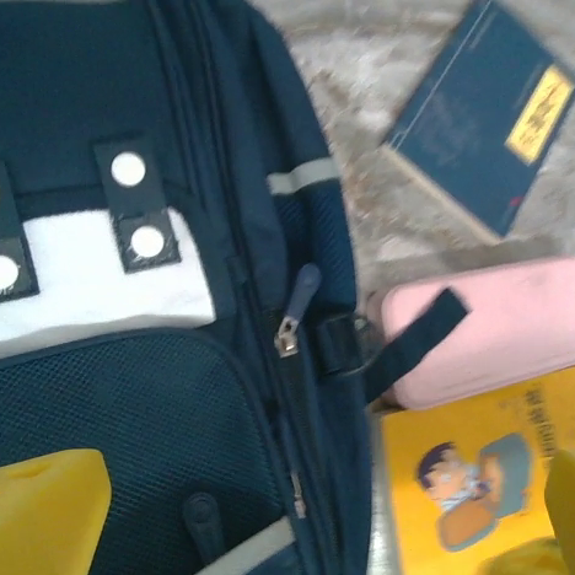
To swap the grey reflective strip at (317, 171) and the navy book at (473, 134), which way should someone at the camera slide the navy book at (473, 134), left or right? left
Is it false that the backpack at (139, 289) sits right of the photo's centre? yes
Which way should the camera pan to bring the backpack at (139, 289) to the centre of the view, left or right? left
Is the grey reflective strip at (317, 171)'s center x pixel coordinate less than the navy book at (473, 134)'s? yes
